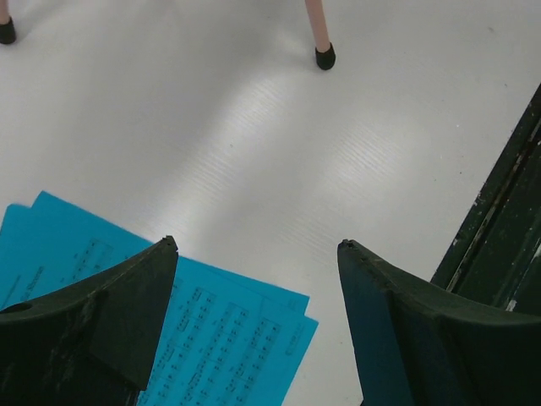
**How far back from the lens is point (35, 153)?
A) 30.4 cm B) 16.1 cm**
A

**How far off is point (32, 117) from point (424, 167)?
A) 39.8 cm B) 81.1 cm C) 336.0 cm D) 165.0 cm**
A

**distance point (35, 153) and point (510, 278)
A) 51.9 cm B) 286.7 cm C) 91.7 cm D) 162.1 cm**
A

